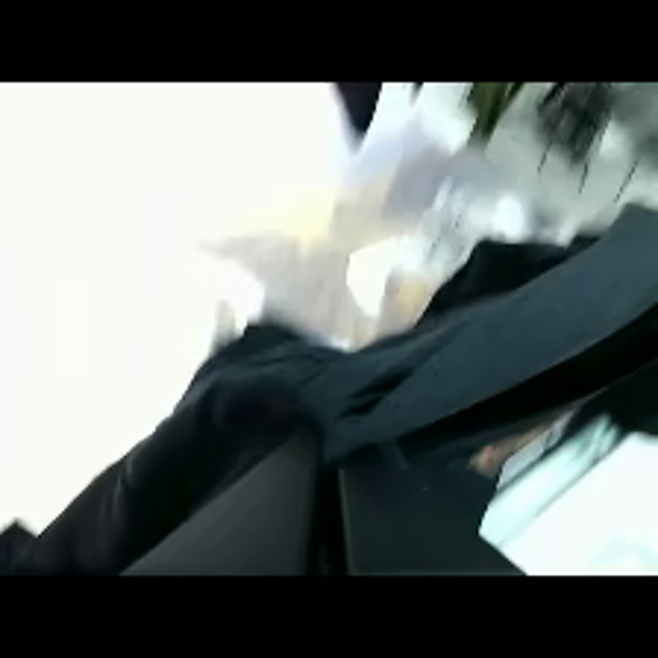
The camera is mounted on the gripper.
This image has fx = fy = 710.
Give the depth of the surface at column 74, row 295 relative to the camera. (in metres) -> ~0.675 metres.
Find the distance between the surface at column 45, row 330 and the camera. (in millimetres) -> ~648 millimetres.
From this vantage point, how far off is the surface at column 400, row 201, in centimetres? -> ~92.2 centimetres.
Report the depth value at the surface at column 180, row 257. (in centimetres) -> ~74.5 centimetres.
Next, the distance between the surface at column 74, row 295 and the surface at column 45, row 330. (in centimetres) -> ~4.7 centimetres.
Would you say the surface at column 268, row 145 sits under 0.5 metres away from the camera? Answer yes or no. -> No.
